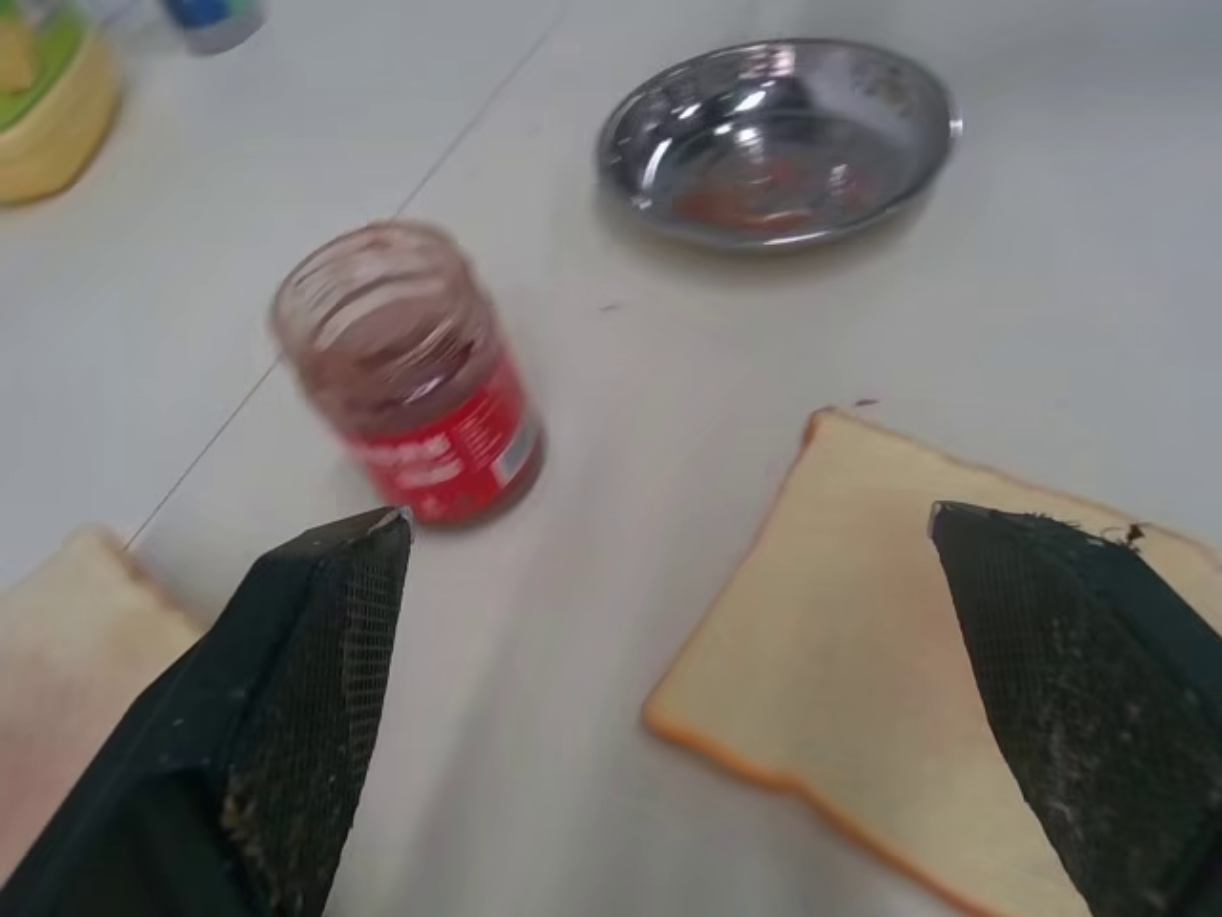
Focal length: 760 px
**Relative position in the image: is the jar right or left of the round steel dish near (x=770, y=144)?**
Left

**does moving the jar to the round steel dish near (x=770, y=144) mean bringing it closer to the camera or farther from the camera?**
Farther

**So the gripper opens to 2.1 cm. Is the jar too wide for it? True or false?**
True

